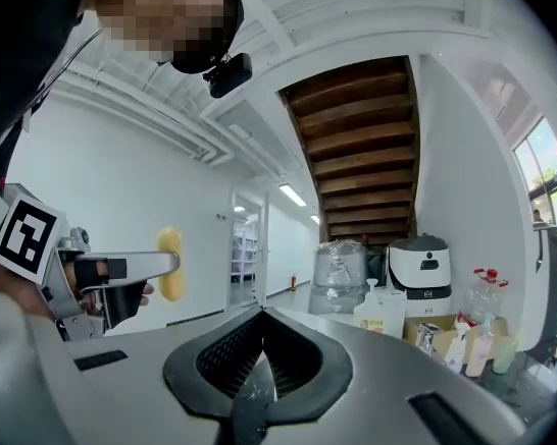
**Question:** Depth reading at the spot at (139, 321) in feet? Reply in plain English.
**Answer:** Roughly 3.4 ft from the viewpoint.

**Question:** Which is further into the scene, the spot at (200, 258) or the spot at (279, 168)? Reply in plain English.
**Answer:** The spot at (279, 168) is further.

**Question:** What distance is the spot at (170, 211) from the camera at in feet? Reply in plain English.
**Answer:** 5.1 ft.

